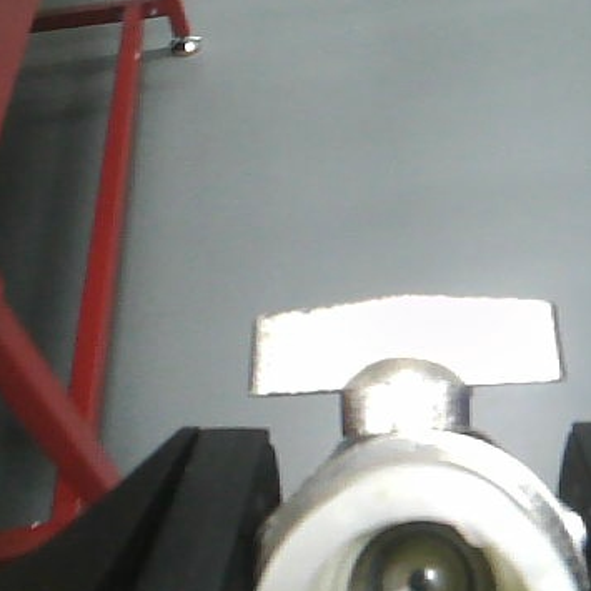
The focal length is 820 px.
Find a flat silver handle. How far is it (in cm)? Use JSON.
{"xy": [408, 347], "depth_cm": 24.3}
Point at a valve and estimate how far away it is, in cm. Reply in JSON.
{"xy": [427, 545], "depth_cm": 12.5}
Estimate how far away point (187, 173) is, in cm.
175.5
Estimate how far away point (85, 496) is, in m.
1.03
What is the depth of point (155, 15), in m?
1.99
